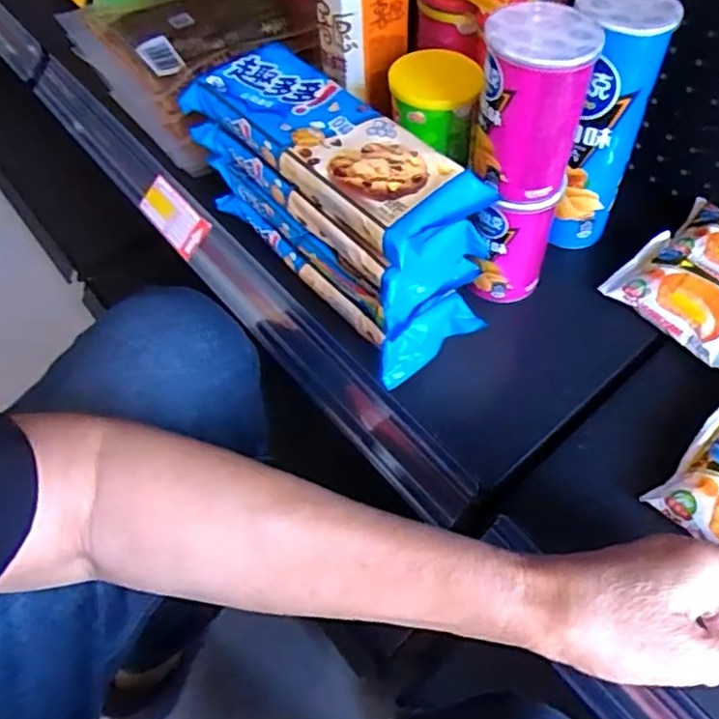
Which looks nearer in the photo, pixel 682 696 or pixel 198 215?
pixel 682 696

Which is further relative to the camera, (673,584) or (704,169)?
(704,169)

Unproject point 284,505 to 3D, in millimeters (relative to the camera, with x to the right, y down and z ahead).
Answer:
(-35, 70, 330)

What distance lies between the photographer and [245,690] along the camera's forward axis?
2.496 feet

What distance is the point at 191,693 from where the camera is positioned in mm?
755

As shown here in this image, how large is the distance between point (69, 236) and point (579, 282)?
1027 millimetres

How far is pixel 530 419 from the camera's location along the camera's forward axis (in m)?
0.474

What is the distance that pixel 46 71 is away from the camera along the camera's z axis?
28.43 inches

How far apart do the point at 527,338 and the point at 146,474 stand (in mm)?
310

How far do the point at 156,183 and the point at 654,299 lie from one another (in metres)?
0.454

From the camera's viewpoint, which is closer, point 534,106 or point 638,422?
point 534,106

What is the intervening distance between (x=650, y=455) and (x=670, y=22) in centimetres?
29.3

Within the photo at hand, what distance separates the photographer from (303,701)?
2.489 feet

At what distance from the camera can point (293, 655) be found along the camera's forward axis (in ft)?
2.546

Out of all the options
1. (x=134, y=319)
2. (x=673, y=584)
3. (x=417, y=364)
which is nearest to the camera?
(x=673, y=584)

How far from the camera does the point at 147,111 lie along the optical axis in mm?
541

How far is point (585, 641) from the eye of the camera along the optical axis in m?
0.288

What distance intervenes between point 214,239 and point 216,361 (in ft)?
0.603

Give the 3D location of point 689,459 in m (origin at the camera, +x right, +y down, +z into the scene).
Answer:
(0.221, 0.066, 0.421)

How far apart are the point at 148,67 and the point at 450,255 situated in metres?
0.308

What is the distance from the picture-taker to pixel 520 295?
20.43 inches

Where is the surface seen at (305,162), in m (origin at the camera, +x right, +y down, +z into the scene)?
(-0.034, -0.126, 0.406)

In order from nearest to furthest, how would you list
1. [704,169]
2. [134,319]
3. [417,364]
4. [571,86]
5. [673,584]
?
[673,584] < [571,86] < [134,319] < [417,364] < [704,169]
